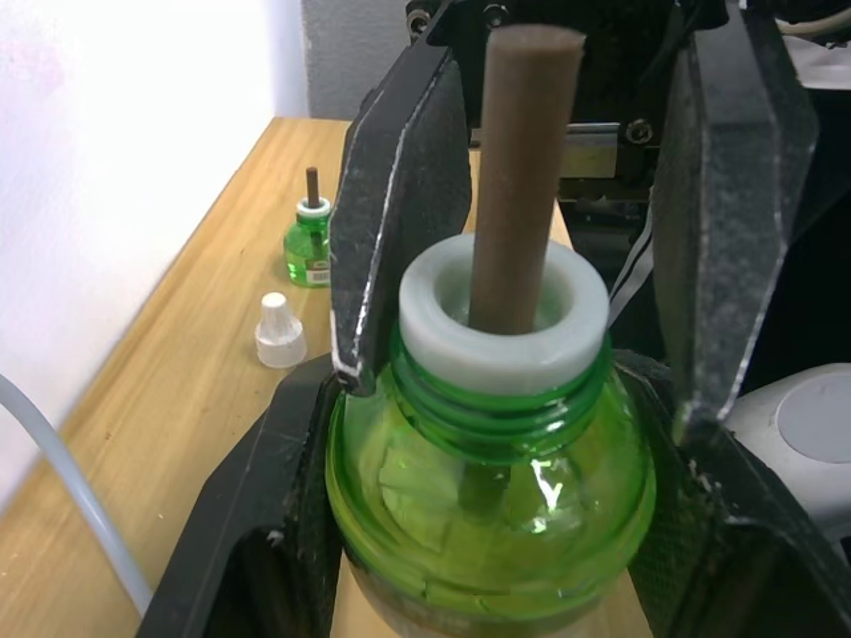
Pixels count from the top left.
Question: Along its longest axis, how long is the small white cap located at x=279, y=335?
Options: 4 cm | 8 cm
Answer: 4 cm

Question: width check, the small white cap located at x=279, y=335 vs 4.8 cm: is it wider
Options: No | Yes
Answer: No

